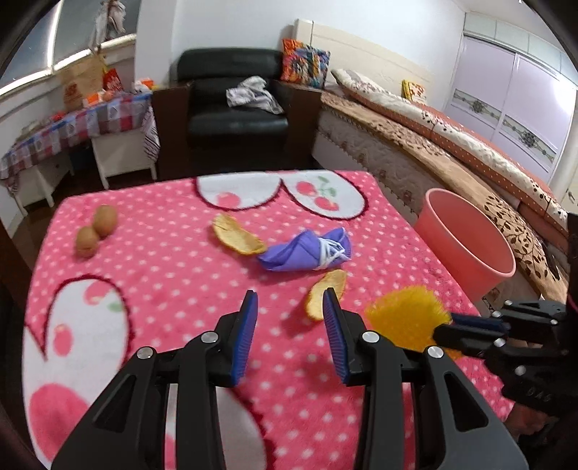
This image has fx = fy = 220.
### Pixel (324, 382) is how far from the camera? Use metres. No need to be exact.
0.14 m

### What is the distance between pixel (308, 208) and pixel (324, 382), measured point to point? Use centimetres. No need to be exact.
21 cm

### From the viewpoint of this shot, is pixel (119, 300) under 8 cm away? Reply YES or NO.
NO

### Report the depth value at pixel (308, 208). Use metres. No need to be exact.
0.29 m

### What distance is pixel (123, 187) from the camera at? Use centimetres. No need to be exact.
102 cm

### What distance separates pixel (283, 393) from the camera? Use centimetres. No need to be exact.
13 cm

